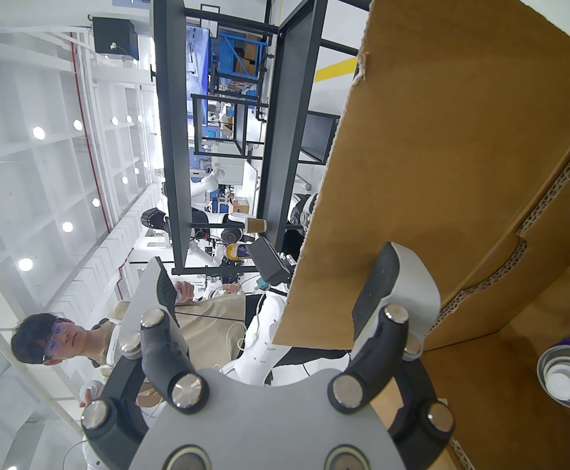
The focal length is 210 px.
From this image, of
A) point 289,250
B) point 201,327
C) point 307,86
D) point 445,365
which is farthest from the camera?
point 289,250

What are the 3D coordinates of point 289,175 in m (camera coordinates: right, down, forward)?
(0.033, -0.194, 0.650)

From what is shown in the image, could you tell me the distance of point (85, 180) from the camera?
407.9cm

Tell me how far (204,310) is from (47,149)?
4562mm

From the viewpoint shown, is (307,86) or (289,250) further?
(289,250)

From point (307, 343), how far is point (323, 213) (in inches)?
4.14

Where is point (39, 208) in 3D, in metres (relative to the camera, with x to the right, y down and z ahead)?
(-3.774, -0.534, 3.195)

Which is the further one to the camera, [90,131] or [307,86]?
[90,131]

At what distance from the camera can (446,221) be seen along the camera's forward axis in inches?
4.40

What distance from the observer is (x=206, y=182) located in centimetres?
169.7

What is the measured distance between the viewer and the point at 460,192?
103 millimetres

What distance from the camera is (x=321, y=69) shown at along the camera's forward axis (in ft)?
6.282

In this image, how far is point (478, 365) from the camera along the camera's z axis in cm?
19.4

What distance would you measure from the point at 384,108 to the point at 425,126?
0.021 metres

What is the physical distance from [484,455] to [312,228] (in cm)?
22.0

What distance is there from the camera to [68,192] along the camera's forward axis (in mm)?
3766

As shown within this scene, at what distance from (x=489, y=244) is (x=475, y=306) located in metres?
0.080

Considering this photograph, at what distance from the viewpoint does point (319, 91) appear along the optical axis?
77.29 inches

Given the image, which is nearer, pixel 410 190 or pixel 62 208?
pixel 410 190

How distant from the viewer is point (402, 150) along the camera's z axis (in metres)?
0.090

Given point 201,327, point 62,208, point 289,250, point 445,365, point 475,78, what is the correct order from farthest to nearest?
point 62,208 → point 289,250 → point 201,327 → point 445,365 → point 475,78

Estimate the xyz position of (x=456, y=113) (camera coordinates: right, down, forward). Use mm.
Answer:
(75, -54, 83)

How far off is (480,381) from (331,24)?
2537 millimetres
